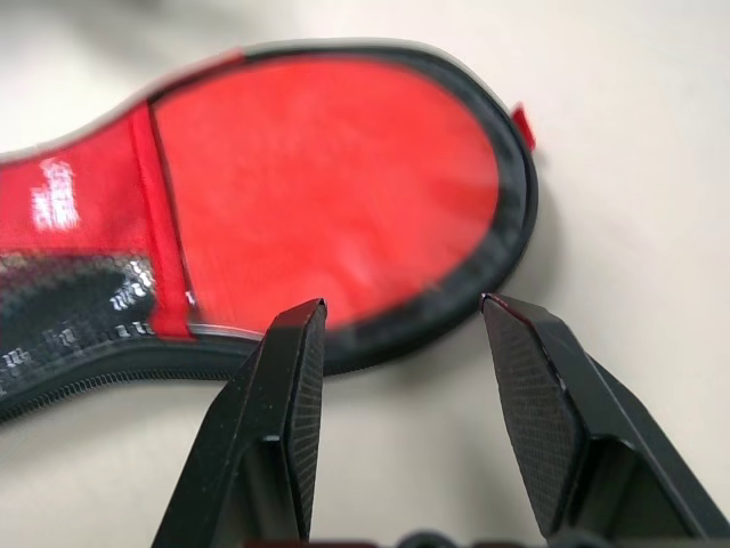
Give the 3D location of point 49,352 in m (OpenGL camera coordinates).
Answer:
(-0.100, -0.025, -0.144)

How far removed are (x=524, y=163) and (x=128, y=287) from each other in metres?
0.159

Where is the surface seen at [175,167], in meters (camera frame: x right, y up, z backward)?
(-0.076, 0.044, -0.186)

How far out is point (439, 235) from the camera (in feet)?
0.559

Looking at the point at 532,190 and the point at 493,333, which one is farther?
the point at 532,190

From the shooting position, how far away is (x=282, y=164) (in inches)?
7.37

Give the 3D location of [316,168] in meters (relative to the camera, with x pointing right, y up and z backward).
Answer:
(-0.018, 0.044, -0.186)

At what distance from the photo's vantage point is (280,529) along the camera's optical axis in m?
0.065

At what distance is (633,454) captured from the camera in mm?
59

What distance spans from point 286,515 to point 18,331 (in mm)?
133

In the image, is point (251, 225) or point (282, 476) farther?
point (251, 225)

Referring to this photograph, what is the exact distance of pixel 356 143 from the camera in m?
0.193

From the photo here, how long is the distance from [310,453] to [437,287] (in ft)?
0.311

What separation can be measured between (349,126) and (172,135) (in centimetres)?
7.7

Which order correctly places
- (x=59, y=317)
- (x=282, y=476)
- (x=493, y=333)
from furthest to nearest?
1. (x=59, y=317)
2. (x=493, y=333)
3. (x=282, y=476)

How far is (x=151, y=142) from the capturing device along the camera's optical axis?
0.625 ft

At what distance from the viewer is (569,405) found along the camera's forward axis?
6.4 centimetres

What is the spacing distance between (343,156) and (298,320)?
11.9cm

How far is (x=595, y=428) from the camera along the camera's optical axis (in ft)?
0.198

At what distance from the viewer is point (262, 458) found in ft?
0.199

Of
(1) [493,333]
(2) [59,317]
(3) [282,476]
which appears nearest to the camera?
(3) [282,476]

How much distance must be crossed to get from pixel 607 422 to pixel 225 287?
129 mm
